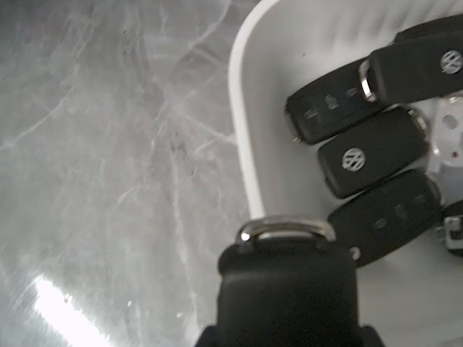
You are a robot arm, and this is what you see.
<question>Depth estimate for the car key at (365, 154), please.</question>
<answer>21.1 cm.</answer>
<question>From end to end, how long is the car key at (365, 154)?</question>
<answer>6.7 cm.</answer>
